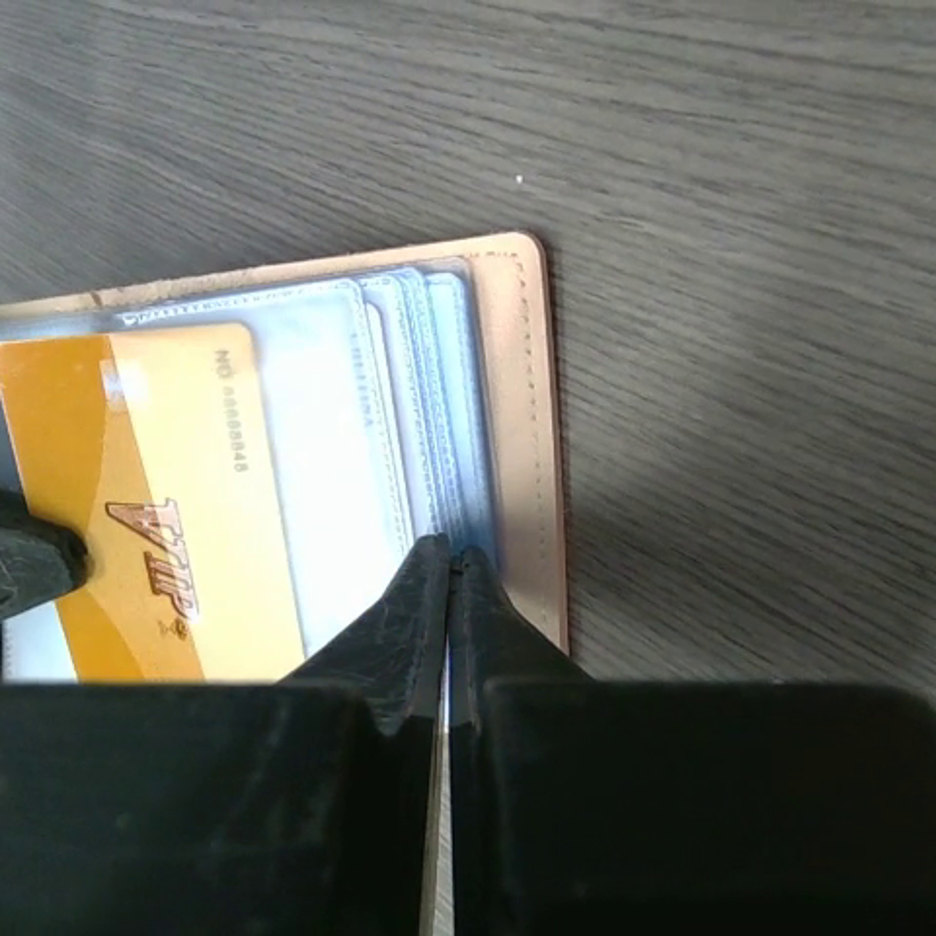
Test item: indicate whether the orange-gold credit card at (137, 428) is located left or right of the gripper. left
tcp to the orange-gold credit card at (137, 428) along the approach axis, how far about 0.8 in
